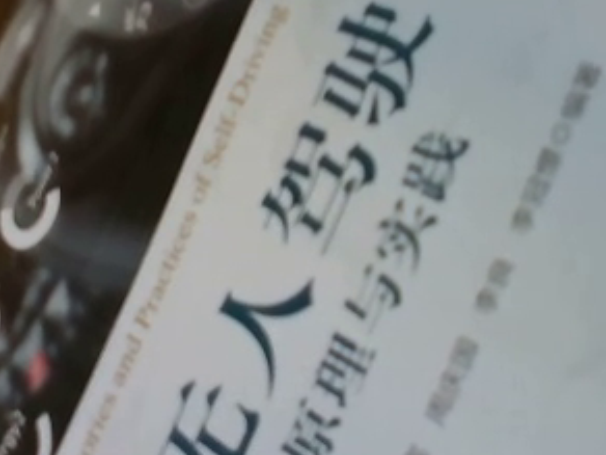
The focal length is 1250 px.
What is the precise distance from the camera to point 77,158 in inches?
7.58

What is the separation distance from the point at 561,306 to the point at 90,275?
0.077m

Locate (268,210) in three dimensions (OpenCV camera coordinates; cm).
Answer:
(-0.4, -0.2, 16.3)

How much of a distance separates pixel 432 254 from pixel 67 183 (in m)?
0.070

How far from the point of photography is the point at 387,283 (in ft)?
0.490

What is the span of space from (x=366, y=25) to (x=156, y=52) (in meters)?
0.039

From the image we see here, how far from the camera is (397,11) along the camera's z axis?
15.6 cm

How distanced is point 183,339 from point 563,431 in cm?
5.7

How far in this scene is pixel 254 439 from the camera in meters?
0.158

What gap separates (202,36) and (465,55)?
46mm

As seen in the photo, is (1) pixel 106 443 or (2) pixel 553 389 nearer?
(2) pixel 553 389

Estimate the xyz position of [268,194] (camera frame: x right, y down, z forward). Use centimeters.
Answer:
(-0.4, -0.4, 16.4)

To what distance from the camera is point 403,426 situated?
144 millimetres

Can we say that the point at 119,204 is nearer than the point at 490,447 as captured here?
No

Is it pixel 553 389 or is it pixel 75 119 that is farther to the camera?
pixel 75 119

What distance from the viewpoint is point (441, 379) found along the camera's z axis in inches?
5.59

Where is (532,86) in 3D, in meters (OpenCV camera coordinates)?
(0.026, -0.016, 0.142)

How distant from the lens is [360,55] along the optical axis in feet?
0.520

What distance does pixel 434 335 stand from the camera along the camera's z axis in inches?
5.66

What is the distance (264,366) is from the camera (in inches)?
6.25
